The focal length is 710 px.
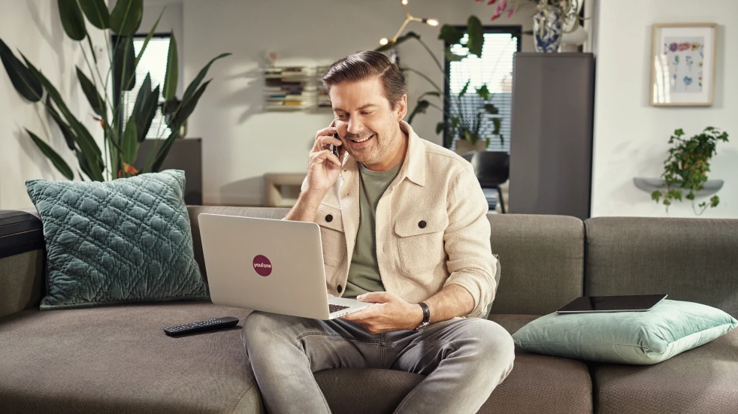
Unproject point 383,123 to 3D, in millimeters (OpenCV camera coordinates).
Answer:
(38, -217, 1850)

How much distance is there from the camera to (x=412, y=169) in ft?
6.16

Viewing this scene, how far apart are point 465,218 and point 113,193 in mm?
1162

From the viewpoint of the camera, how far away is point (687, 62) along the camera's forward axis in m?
3.68

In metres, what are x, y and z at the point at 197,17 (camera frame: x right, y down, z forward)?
(-2.01, -2.21, 8.34)

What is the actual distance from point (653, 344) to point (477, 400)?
1.53ft

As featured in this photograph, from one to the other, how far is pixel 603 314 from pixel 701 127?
2.32 meters

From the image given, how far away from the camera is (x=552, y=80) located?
152 inches

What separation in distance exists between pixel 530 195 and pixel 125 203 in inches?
92.0

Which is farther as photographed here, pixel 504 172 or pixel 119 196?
pixel 504 172

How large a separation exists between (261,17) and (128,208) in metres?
6.41

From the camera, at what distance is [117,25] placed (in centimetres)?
362

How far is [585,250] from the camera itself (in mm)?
2242

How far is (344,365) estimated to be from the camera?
1.75 meters

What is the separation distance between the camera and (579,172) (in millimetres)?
3887

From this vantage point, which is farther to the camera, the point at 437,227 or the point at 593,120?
the point at 593,120

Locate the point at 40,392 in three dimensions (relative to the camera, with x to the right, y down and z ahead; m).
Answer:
(-0.71, 0.40, 1.54)

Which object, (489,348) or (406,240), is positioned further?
(406,240)

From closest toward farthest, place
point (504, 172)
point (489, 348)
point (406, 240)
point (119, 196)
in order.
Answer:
point (489, 348) → point (406, 240) → point (119, 196) → point (504, 172)

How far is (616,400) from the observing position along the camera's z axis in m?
1.60

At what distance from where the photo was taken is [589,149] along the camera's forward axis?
3877 mm

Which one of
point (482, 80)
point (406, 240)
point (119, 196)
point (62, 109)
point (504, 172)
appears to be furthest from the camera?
point (482, 80)

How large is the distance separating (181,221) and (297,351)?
857mm
